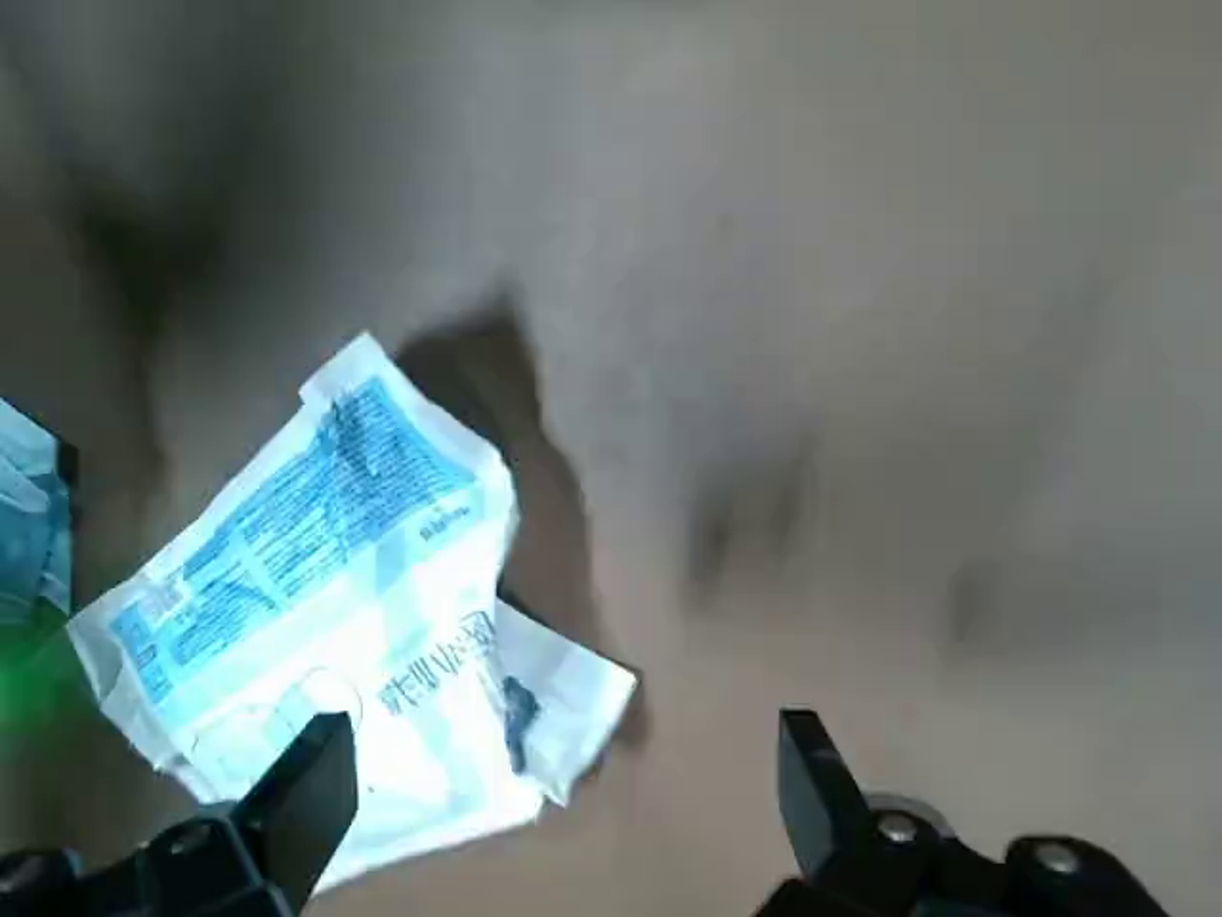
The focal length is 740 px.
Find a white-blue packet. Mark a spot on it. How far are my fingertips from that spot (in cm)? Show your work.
Where the fingertips would meet: at (573, 721), depth ≈ 15.6 cm
White-blue packet: at (327, 612), depth ≈ 22.3 cm
Ahead = object depth - fingertip depth = 22.3 - 15.6 = 6.7 cm
Right of the fingertips ≈ -7.8 cm
Down from the fingertips ≈ -0.9 cm
Total distance = √(ahead² + right² + down²) = √(6.7² + (-7.8)² + (-0.9)²) = 10.3 cm
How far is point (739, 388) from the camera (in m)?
0.171
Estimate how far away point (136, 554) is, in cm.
28.6
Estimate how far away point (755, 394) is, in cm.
17.0
